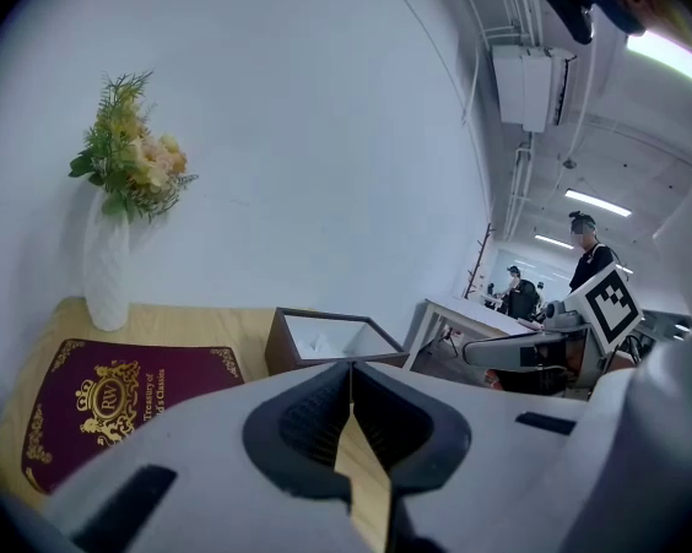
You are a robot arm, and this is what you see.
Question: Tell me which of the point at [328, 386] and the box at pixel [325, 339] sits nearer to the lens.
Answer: the point at [328, 386]

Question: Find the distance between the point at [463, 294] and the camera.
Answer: 229.2 cm

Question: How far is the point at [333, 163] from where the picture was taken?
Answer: 44.4 cm

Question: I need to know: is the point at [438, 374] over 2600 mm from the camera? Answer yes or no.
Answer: no

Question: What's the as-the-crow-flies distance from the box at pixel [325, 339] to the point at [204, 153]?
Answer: 41.5 cm

